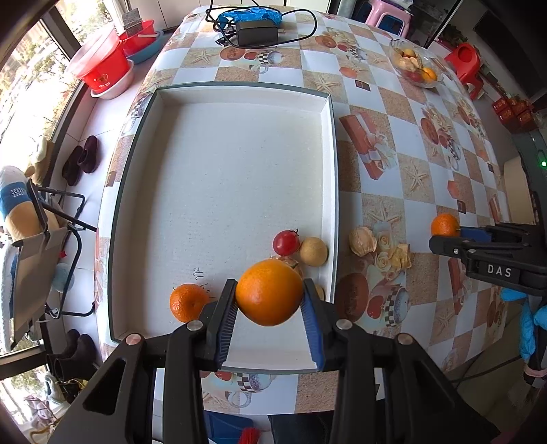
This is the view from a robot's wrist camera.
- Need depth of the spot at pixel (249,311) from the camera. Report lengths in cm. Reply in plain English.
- The distance between the lens and the spot at pixel (249,311) is 9.7 cm.
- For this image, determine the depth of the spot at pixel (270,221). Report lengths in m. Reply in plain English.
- The camera sees the spot at pixel (270,221) at a depth of 0.202 m.
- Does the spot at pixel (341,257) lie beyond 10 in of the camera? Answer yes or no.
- no
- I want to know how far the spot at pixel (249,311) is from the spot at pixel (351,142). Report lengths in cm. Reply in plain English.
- The distance separating the spot at pixel (249,311) and the spot at pixel (351,142) is roughly 22.3 cm.
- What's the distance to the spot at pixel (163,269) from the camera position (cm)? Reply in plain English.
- The estimated depth of the spot at pixel (163,269) from the camera is 18.9 cm.
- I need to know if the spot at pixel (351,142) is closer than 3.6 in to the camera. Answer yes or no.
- no
